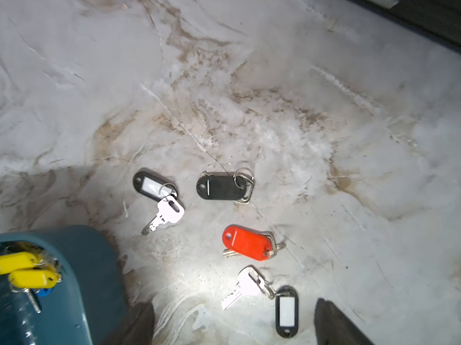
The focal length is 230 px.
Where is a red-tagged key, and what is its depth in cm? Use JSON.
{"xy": [243, 241], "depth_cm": 22.0}
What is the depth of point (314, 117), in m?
0.202
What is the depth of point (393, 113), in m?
0.192
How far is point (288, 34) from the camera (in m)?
0.197
